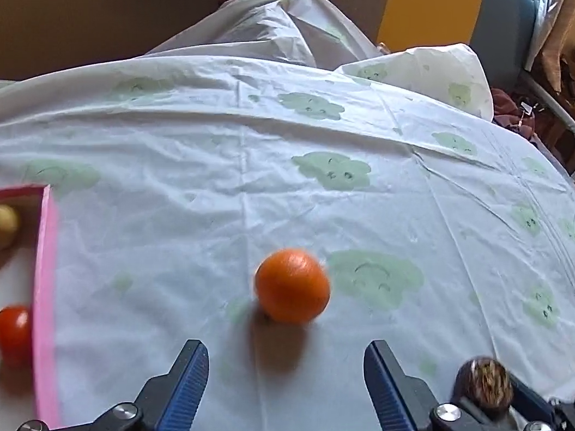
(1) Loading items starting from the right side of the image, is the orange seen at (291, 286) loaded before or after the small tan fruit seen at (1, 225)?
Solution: before
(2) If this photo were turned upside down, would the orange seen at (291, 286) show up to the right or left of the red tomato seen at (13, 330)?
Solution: left
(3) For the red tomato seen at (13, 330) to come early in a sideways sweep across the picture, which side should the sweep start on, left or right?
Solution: left
